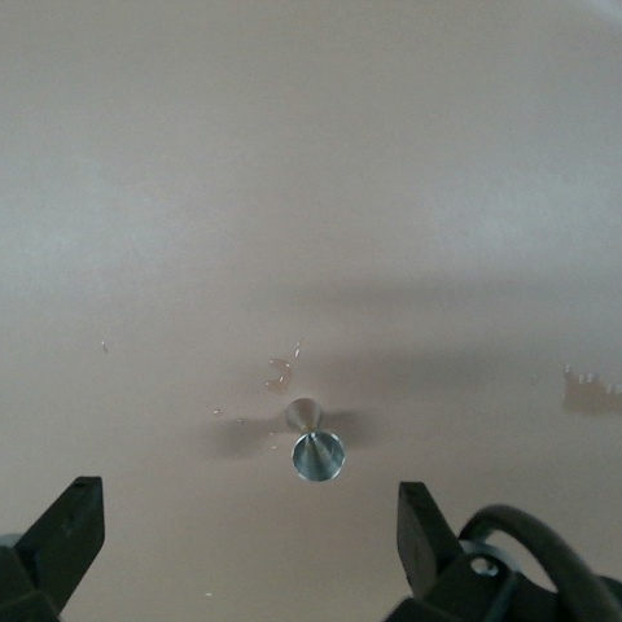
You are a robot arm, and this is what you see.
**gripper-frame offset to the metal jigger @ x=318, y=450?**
1.7in right, 3.5in down, 11.7in forward.

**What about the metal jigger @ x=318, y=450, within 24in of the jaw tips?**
Yes.

